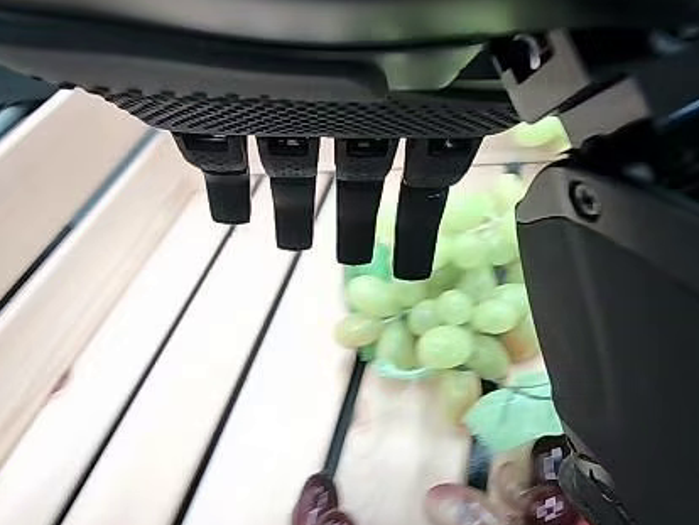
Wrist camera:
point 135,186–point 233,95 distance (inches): 12.7
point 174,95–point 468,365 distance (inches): 8.0
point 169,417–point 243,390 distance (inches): 1.8
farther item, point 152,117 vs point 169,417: point 169,417
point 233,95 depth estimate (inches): 2.8
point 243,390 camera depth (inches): 11.1
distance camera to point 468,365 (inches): 9.7
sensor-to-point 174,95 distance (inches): 3.0
